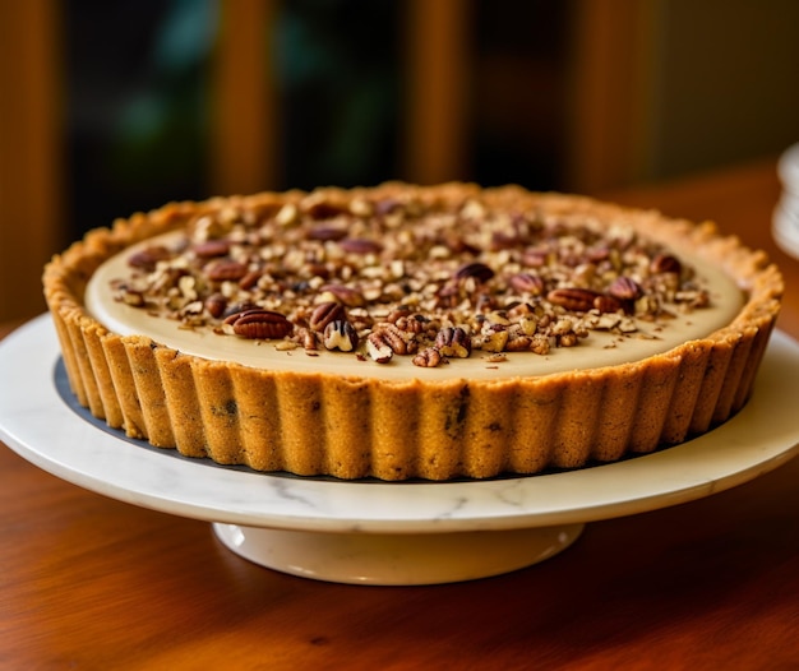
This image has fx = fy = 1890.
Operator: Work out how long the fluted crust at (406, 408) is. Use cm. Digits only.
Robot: 22.9
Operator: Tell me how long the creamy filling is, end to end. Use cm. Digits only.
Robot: 22.2
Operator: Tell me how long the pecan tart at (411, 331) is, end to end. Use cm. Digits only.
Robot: 25.2
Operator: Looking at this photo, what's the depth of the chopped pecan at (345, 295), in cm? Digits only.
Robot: 69.8
